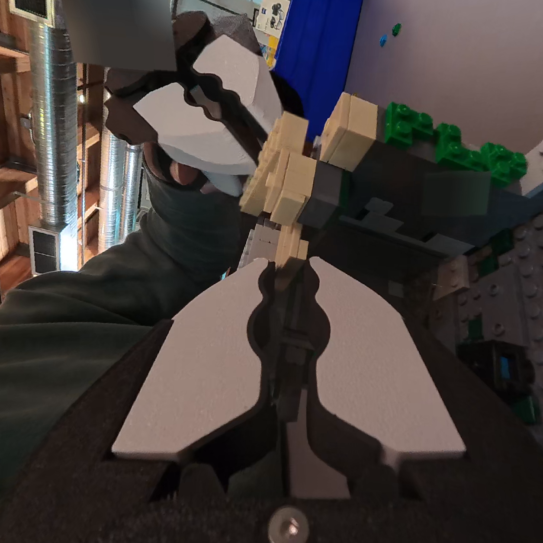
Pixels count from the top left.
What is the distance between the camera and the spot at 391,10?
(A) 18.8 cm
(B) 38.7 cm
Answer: B
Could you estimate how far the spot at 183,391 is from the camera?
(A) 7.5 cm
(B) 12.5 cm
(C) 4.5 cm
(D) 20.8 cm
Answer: A
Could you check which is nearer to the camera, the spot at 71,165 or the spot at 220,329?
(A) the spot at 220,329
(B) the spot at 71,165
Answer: A
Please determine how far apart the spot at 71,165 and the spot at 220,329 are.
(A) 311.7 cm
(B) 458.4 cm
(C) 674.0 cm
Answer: B
